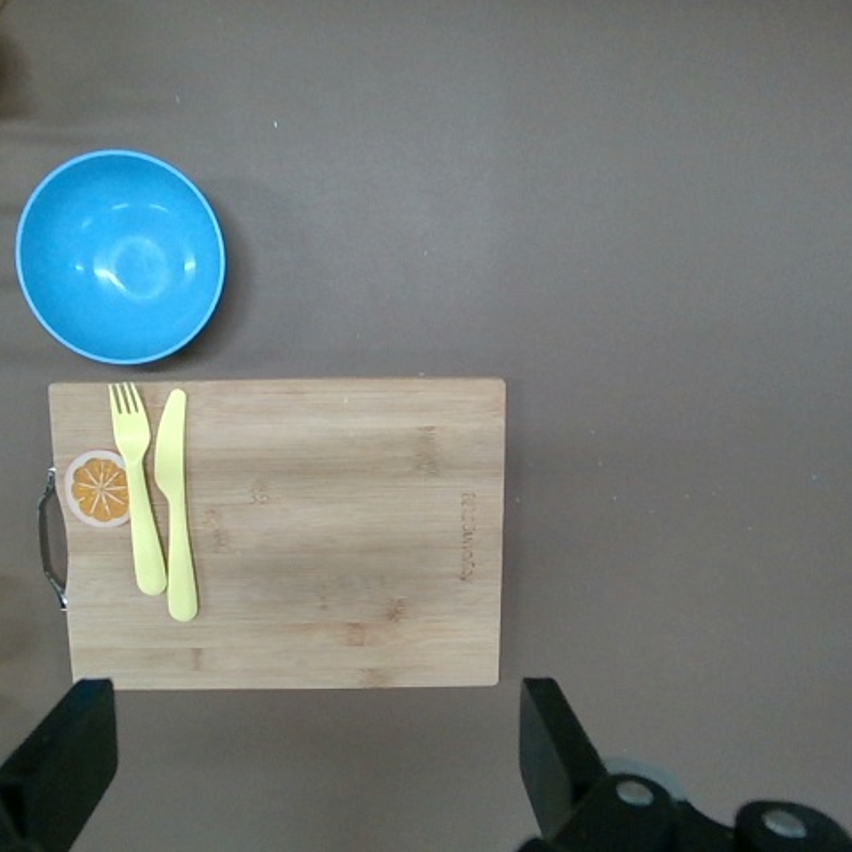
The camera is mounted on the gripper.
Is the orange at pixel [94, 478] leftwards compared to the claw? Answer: yes
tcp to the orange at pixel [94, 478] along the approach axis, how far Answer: 33.3 cm
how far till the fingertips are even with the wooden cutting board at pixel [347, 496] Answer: 34.0 cm
